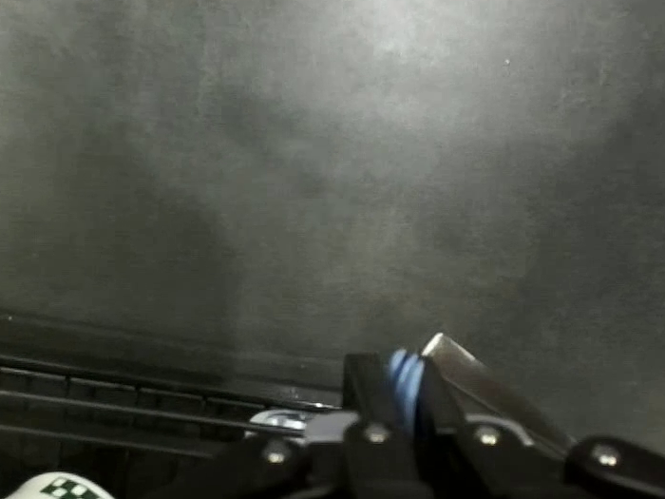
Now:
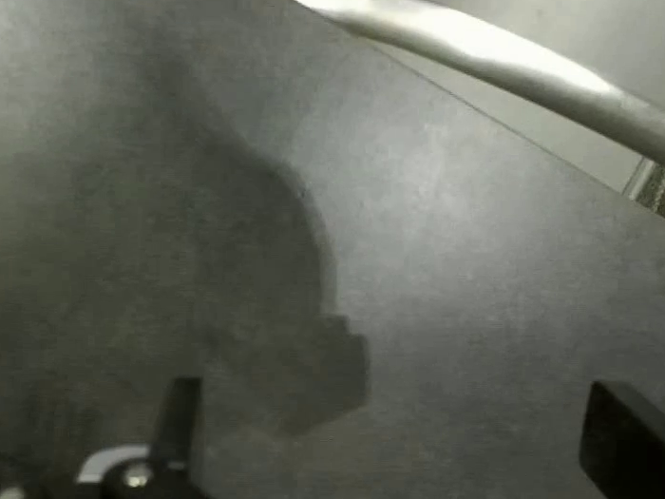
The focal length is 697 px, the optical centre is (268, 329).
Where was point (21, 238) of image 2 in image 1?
[289, 189]
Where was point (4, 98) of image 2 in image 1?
[244, 79]
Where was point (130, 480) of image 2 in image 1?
on the gripper
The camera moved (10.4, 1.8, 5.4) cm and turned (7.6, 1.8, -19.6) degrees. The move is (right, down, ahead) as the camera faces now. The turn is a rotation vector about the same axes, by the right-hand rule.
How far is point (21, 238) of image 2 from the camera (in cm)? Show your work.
Match in image 1: (289, 189)
Lens distortion: small
With the camera's turn undone = (289, 189) rotated by (-7.6, -1.8, 19.6) degrees = (297, 293)
Disparity in x = 297 - 21 = 276 px
Pixels from centre = 297 - 268 = 29 px
Depth = (focal length * move right - pixels from centre * move ahead) / disparity = (697 * 10.4 - 29 * 5.4) / 276 = (7248.8 - 156.6) / 276 = 7092.2 / 276 = 25.7 cm
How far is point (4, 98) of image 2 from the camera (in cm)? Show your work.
Match in image 1: (244, 79)
Lens distortion: small
With the camera's turn undone = (244, 79) rotated by (-7.6, -1.8, 19.6) degrees = (291, 180)
Disparity in x = 291 - 4 = 287 px
Pixels from centre = 291 - 268 = 23 px
Depth = (focal length * move right - pixels from centre * move ahead) / disparity = (697 * 10.4 - 23 * 5.4) / 287 = (7248.8 - 124.2) / 287 = 7124.6 / 287 = 24.8 cm
